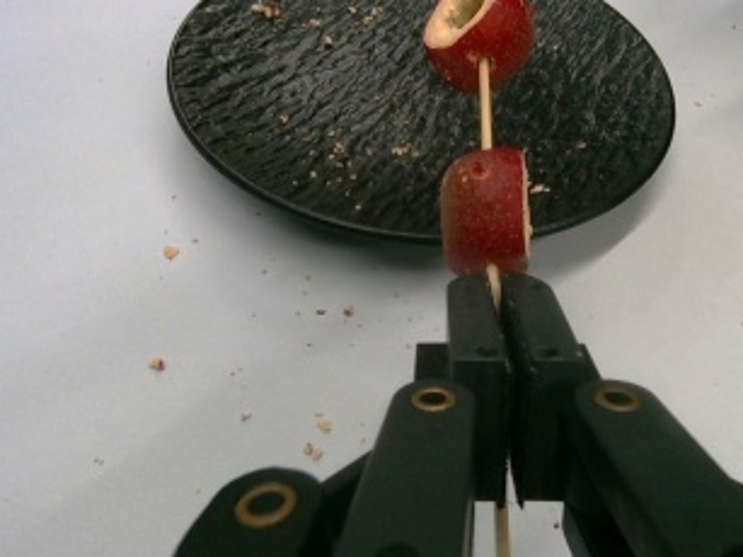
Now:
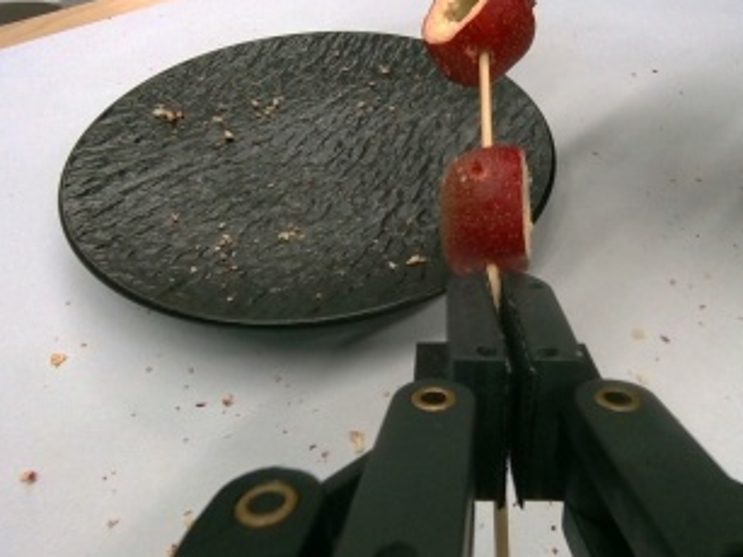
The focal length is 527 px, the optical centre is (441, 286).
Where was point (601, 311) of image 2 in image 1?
[711, 262]
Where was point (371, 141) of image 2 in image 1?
hidden
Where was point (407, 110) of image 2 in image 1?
hidden
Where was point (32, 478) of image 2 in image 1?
[160, 366]
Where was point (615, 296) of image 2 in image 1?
[725, 249]
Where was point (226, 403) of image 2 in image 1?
[346, 313]
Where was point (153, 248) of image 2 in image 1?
[268, 148]
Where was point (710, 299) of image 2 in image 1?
out of view
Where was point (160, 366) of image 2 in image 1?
[276, 270]
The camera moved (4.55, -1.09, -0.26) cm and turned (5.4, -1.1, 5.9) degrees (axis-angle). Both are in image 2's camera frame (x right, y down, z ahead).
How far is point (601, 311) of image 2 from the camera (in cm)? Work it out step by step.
Match in image 1: (711, 262)
Lens distortion: small
With the camera's turn undone = (711, 262) rotated by (-5.4, 1.1, -5.9) degrees = (722, 283)
Shift in x = 722 − 601 = 121 px
Pixels from centre = 722 − 441 = 281 px
Depth = (focal length × move right − pixels from centre × move ahead) ÷ shift = (527 × 4.55 − 281 × (-0.26)) ÷ 121 = (2397.85 − (-73.06)) ÷ 121 = 2470.91 ÷ 121 = 20.4 cm
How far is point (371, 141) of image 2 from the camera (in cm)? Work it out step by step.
Match in image 1: hidden, so can't triangulate
Estimated depth ≈ 25.5 cm
